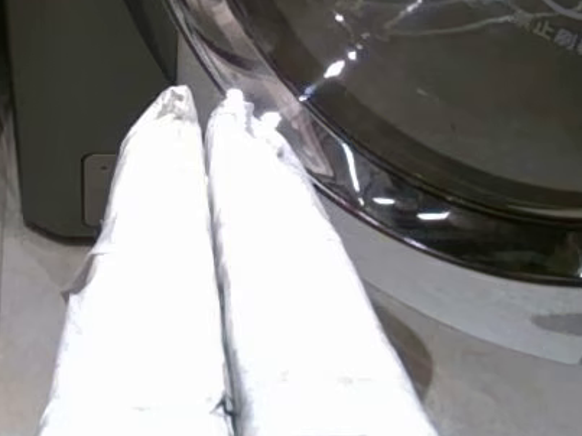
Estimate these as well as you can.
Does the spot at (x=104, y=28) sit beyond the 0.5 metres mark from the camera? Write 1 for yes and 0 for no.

1

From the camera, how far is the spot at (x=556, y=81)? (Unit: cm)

44.1

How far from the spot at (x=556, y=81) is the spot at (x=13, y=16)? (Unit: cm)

43.8

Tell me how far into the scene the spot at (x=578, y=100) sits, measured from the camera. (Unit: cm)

44.0

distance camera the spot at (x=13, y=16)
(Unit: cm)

70.9

